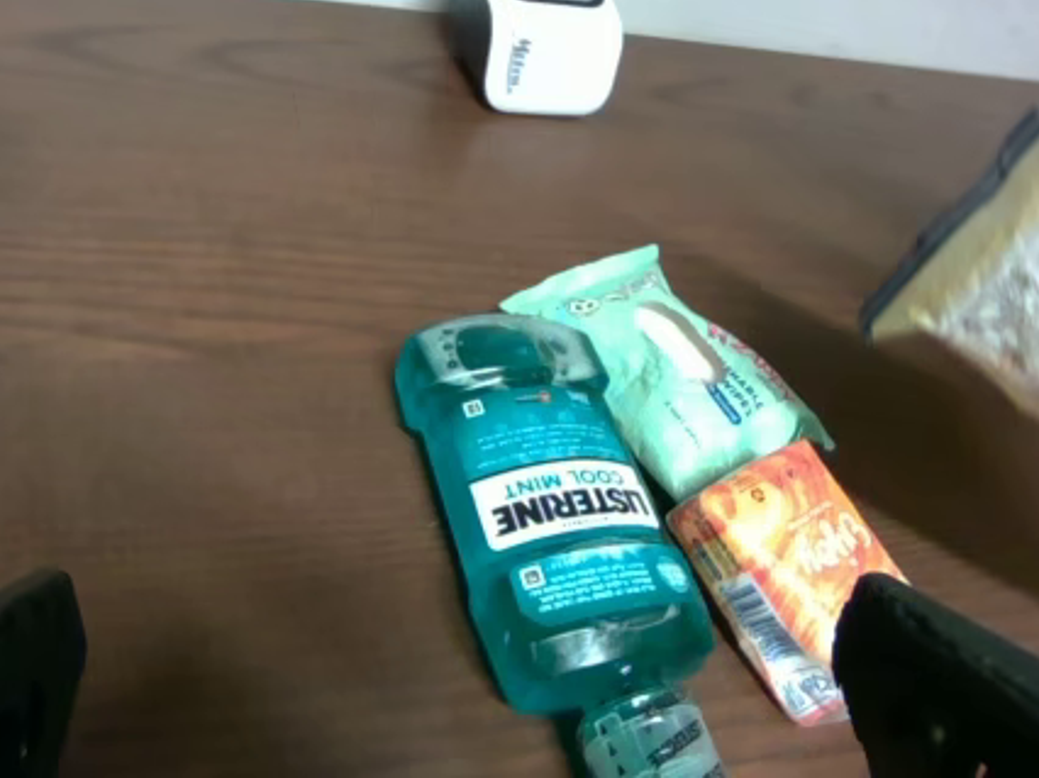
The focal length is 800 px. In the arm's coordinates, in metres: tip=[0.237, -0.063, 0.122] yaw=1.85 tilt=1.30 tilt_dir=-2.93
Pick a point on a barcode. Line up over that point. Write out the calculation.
Barcode: pixel (754, 618)
Spot straight below the gripper: below the image
Offset right in the image ≈ 0.120 m
Offset up in the image ≈ 0.074 m
Image right, in the arm's axes = (cos(yaw), sin(yaw)) = (cos(1.85), sin(1.85)) = (-0.276, 0.961)
Image up, in the arm's axes = (-sin(yaw), cos(yaw)) = (-0.961, -0.276)
Move = offset right · image right + offset up · image up = 0.120 · (-0.276, 0.961) + 0.074 · (-0.961, -0.276) = (-0.104, 0.095) m
Goal = tip + move = (0.237, -0.063) + (-0.104, 0.095) = (0.133, 0.032) m
Distance to move = √((-0.104)² + 0.095²) = 0.141 m
Lined up already (within 0.02 m)? 0.141 ≥ 0.02, so no
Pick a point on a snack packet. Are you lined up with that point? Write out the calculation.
Snack packet: pixel (781, 547)
Spot straight below the gripper: below the image
Offset right in the image ≈ 0.124 m
Offset up in the image ≈ 0.087 m
Image right, in the arm's axes = (cos(yaw), sin(yaw)) = (cos(1.85), sin(1.85)) = (-0.276, 0.961)
Image up, in the arm's axes = (-sin(yaw), cos(yaw)) = (-0.961, -0.276)
Move = offset right · image right + offset up · image up = 0.124 · (-0.276, 0.961) + 0.087 · (-0.961, -0.276) = (-0.118, 0.095) m
Goal = tip + move = (0.237, -0.063) + (-0.118, 0.095) = (0.119, 0.032) m
Distance to move = √((-0.118)² + 0.095²) = 0.151 m
Lined up (within 0.02 m)? 0.151 ≥ 0.02, so no
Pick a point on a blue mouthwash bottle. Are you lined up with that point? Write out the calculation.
Blue mouthwash bottle: pixel (586, 603)
Spot straight below the gripper: below the image
Offset right in the image ≈ 0.059 m
Offset up in the image ≈ 0.062 m
Image right, in the arm's axes = (cos(yaw), sin(yaw)) = (cos(1.85), sin(1.85)) = (-0.276, 0.961)
Image up, in the arm's axes = (-sin(yaw), cos(yaw)) = (-0.961, -0.276)
Move = offset right · image right + offset up · image up = 0.059 · (-0.276, 0.961) + 0.062 · (-0.961, -0.276) = (-0.076, 0.040) m
Goal = tip + move = (0.237, -0.063) + (-0.076, 0.040) = (0.161, -0.023) m
Distance to move = √((-0.076)² + 0.040²) = 0.086 m
Lined up (within 0.02 m)? 0.086 ≥ 0.02, so no
